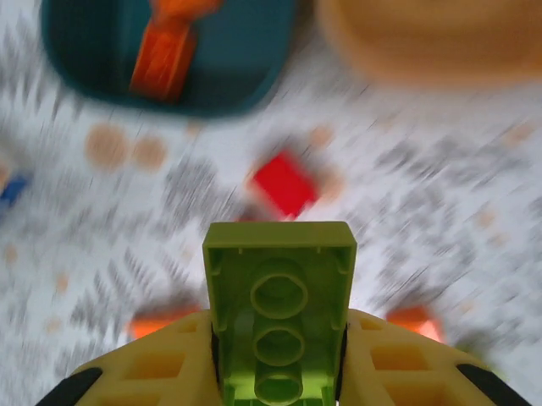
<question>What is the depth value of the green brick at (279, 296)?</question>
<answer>around 8.1 cm</answer>
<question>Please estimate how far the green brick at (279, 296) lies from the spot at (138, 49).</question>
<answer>around 26.4 cm</answer>
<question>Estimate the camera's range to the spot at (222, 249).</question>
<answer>around 7.7 cm</answer>
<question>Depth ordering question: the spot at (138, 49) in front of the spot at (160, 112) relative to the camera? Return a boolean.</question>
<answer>false</answer>
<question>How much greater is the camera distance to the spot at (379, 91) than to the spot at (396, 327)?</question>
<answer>around 16.7 cm</answer>
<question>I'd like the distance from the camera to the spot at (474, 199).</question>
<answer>around 24.0 cm</answer>
